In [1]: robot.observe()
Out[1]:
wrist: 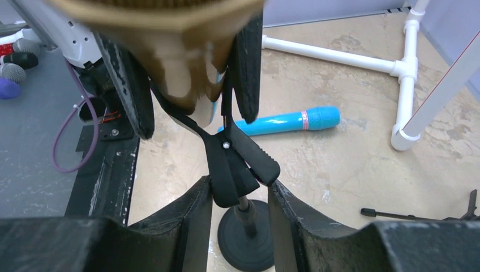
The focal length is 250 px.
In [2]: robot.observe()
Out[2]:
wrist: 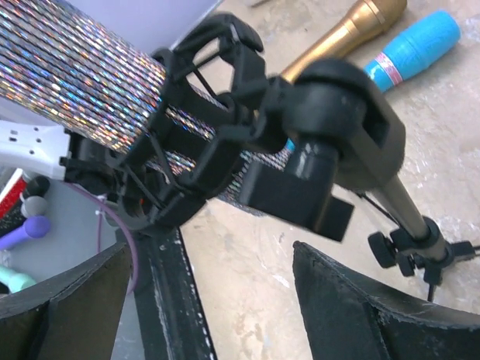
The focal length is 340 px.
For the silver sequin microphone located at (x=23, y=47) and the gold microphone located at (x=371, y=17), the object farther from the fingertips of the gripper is the gold microphone.
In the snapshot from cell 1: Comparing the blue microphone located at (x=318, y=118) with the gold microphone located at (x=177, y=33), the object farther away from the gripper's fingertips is the blue microphone.
